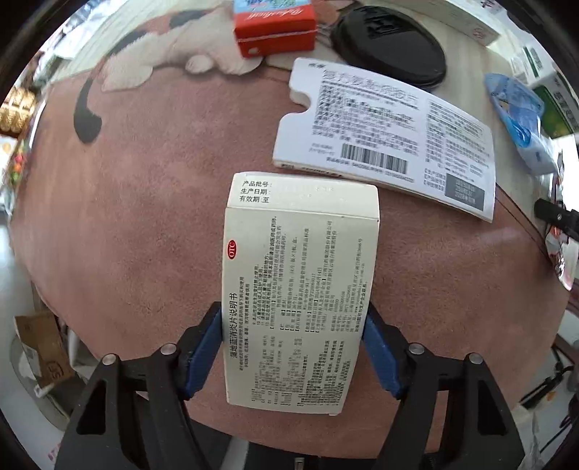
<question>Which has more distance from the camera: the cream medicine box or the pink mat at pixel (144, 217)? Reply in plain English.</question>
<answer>The more distant is the pink mat.</answer>
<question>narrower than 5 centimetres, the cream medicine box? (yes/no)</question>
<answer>No.</answer>
